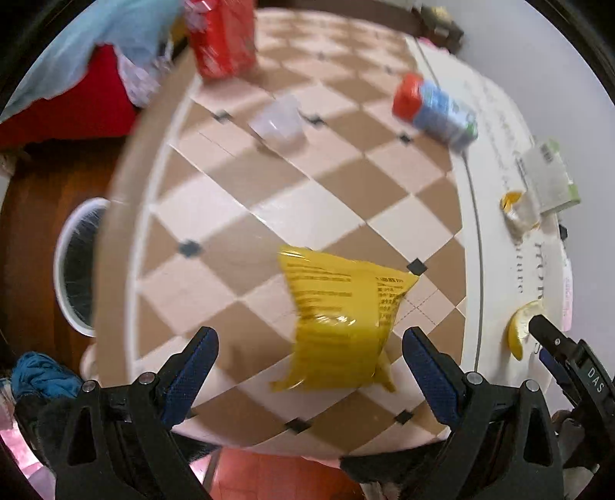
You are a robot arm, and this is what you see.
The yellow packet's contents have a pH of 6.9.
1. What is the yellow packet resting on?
The checkered table surface
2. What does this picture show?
A gripper's view of a shiny yellow packet on a table with a brown and white checkered surface, with a few other small items around it.
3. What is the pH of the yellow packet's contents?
6.9
4. How far does point (314, 207) sit from the checkered tablecloth at (238, 200)? Reply in plain English.
A straight line from the checkered tablecloth at (238, 200) to point (314, 207) would be 2.1 in long.
5. Work out how far the point at (438, 111) is from the camera's viewpoint. Reply in plain English.
In this image, the depth of the point at (438, 111) is roughly 6.3 in.
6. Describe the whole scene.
A table with a brown and white diamond pattern holds a crinkled yellow packet near the gripper, with a red can, a blue item with a red end and other small objects farther away. A white-rimmed bin stands on the dark reddish floor to the left. Black gripper parts with blue pads frame the bottom of the view.
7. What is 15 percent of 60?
15 percent of 60 is 9.
